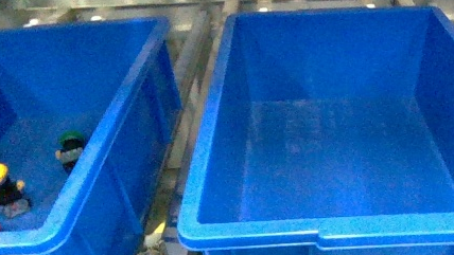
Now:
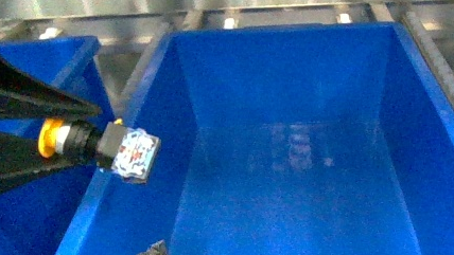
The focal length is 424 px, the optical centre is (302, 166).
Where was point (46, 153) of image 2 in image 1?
moved
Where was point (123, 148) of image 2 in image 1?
moved
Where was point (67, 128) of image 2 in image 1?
moved
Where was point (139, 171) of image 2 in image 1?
moved
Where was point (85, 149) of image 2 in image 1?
moved
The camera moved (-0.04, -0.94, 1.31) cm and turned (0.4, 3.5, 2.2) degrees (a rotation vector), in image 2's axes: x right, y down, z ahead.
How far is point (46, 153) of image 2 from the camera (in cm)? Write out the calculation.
Same point in image 1: it moved, so can't triangulate
Depth ≈ 26.2 cm
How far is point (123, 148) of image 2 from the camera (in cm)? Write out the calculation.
Same point in image 1: it moved, so can't triangulate
Depth ≈ 27.1 cm
